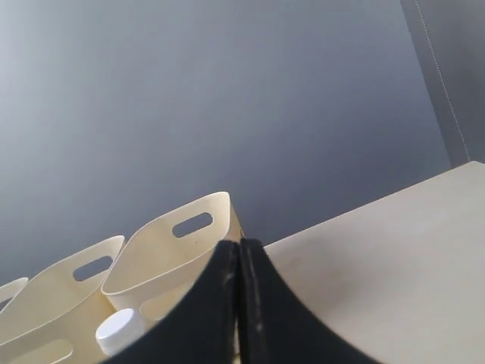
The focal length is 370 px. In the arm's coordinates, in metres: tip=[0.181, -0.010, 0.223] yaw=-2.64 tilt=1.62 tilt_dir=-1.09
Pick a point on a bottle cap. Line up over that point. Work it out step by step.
Bottle cap: pixel (120, 331)
Spot straight below the gripper: below the picture
Gap right in the picture ~ -0.164 m
Gap up in the picture ~ 0.169 m
Picture right, in the arm's axes = (cos(yaw), sin(yaw)) = (cos(-2.64), sin(-2.64)) = (-0.877, -0.481)
Picture up, in the arm's axes = (-sin(yaw), cos(yaw)) = (0.481, -0.877)
Move = gap right * picture right + gap up * picture up = -0.164 * (-0.877, -0.481) + 0.169 * (0.481, -0.877) = (0.225, -0.069) m
Target = tip + move = (0.181, -0.010) + (0.225, -0.069) = (0.406, -0.079) m
Distance to move = sqrt(0.225**2 + (-0.069)**2) = 0.235 m
Already lined up (within 0.02 m)? 0.235 >= 0.02, so no
